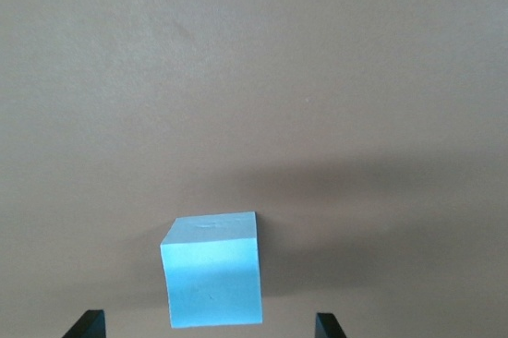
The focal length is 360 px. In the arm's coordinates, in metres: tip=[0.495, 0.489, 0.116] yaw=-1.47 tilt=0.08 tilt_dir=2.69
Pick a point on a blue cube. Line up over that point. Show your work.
Blue cube: pixel (213, 270)
Where the gripper would land: (222, 267)
Gap right in the image ≈ -0.005 m
Gap up in the image ≈ -0.002 m
Image right, in the arm's axes = (cos(yaw), sin(yaw)) = (cos(-1.47), sin(-1.47)) = (0.101, -0.995)
Image up, in the arm's axes = (-sin(yaw), cos(yaw)) = (0.995, 0.101)
Move = gap right × image right + gap up × image up = -0.005 × (0.101, -0.995) + (-0.002) × (0.995, 0.101) = (-0.002, 0.005) m
Goal = tip + move = (0.495, 0.489) + (-0.002, 0.005) = (0.493, 0.494) m
Length of the move = √((-0.002)² + 0.005²) = 0.005 m
Lined up before the move (within 0.02 m)? 0.005 < 0.02, so yes
